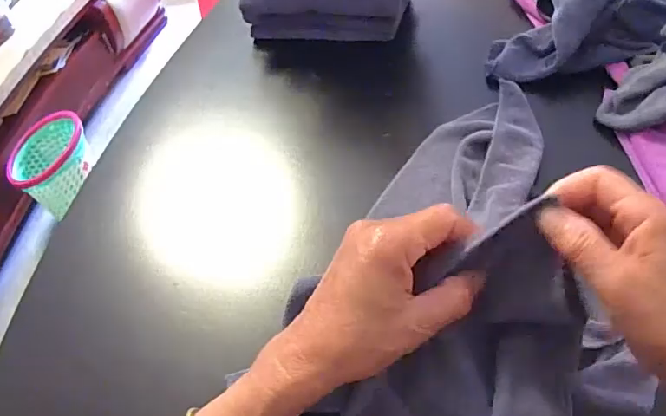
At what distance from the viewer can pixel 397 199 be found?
439 mm

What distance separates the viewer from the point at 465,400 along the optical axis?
0.276 metres

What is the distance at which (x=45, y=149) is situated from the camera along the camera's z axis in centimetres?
144.7

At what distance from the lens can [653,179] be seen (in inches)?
15.96

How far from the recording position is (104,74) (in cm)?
183.5

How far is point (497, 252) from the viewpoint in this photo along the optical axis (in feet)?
0.944

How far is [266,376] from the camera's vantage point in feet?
0.855
